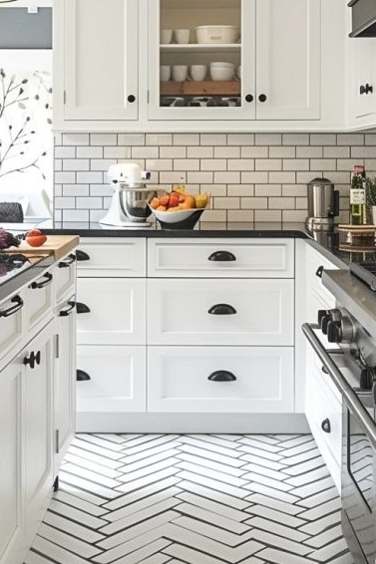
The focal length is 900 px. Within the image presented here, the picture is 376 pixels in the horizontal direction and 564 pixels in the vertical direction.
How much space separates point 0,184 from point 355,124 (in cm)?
524

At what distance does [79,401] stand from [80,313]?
402mm

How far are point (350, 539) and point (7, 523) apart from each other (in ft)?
3.19

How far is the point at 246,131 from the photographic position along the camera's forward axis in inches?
170

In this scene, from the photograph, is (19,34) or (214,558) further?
(19,34)

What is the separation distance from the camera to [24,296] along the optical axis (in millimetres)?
2487

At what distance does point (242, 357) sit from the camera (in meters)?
4.08

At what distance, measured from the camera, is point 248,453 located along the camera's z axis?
3.90 metres

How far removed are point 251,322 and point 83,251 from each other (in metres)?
0.82

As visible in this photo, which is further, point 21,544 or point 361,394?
point 21,544

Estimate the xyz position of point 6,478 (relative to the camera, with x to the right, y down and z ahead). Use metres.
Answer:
(-0.46, 0.50, 2.33)

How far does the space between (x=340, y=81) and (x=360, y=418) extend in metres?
2.66

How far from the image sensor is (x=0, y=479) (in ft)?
7.39

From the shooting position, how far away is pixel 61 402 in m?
3.25

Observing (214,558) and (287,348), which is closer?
(214,558)

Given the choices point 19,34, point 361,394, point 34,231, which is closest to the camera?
point 361,394

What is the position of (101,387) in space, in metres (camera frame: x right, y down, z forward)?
(-0.39, 0.47, 4.12)

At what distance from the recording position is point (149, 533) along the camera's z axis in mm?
3052

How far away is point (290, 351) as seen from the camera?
4.07 metres

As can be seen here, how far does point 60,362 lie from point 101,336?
874 mm

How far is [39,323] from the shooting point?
2.75 metres

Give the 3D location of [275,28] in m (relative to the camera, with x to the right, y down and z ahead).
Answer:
(0.42, -1.22, 4.23)

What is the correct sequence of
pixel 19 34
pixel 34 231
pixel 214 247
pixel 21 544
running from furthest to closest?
pixel 19 34 → pixel 214 247 → pixel 34 231 → pixel 21 544
